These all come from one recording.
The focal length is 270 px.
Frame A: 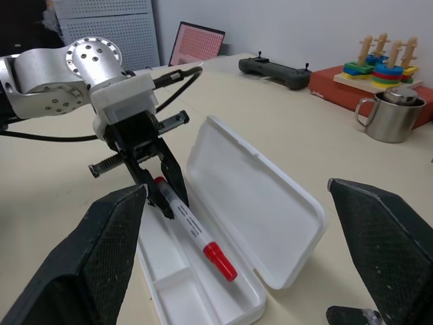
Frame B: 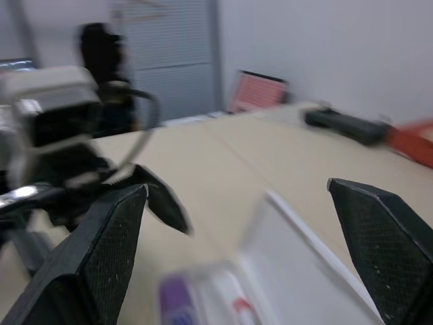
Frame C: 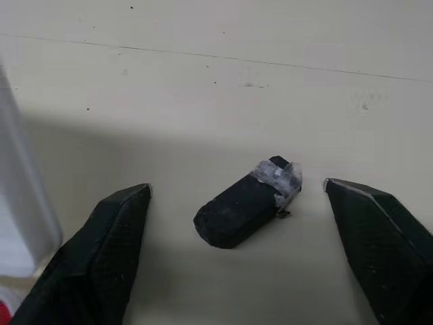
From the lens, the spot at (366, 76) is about 149 millimetres away.
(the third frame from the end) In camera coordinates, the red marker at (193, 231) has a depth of 265 millimetres.
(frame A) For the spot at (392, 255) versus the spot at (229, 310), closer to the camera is the spot at (392, 255).
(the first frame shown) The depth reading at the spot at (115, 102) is 237 millimetres.
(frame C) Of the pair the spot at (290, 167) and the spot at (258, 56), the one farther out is the spot at (258, 56).
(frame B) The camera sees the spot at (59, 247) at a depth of 63 millimetres.
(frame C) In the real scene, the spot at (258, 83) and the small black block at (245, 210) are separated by 83 millimetres, point to point.
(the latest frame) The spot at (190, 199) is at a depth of 102 millimetres.
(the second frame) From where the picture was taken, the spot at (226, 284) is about 315 millimetres away.
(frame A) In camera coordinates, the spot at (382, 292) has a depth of 72 millimetres.
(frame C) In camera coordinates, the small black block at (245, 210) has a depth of 86 millimetres.
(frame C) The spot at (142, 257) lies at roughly 89 millimetres from the camera.
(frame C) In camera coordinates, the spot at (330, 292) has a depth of 84 millimetres.
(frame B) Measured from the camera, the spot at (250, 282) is 315 millimetres away.
